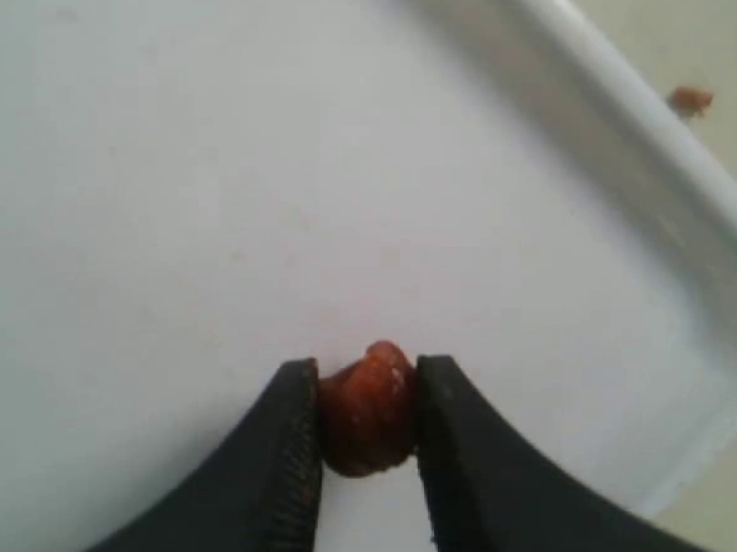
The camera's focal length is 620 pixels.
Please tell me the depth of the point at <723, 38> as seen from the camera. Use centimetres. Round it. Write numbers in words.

thirteen centimetres

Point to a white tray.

<612, 105>

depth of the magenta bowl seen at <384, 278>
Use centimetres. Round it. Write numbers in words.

not found

